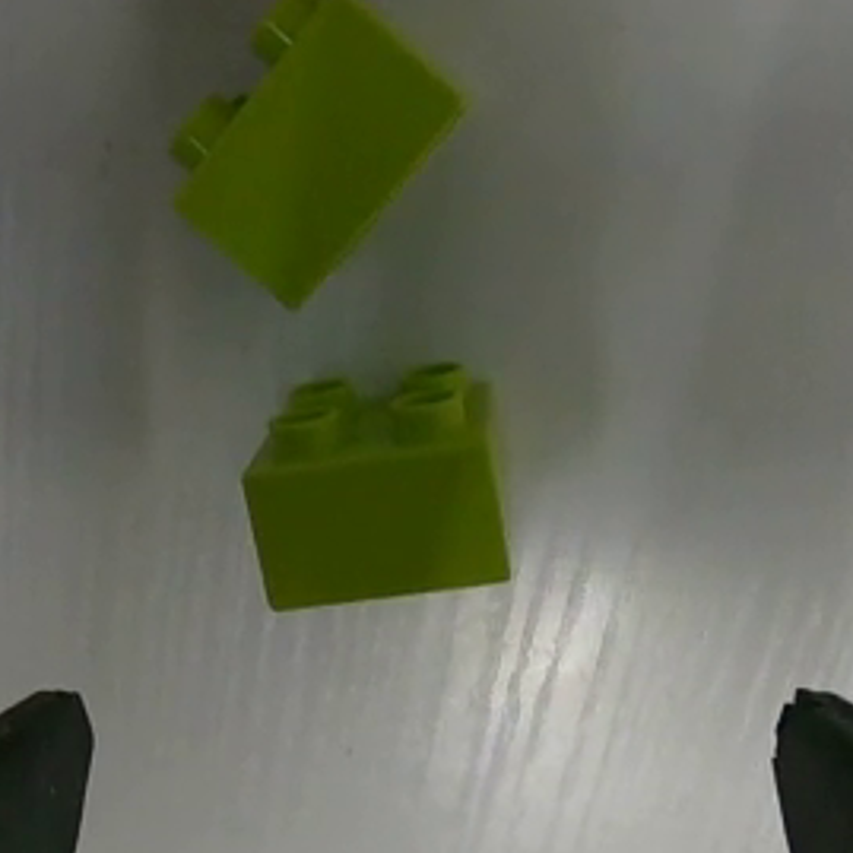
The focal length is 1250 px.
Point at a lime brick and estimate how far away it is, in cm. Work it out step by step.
Location: (296, 163)
Edges: (218, 246), (392, 32)
Apparent span = √((392 - 218)² + (246 - 32)²) = 276 px
True span ≈ 3.1 cm
Distance = focal length × true span / apparent span = 1250 × 3.1 / 276 = 14.0 cm
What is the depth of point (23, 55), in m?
0.167
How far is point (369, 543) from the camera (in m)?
0.158
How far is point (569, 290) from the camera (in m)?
0.176
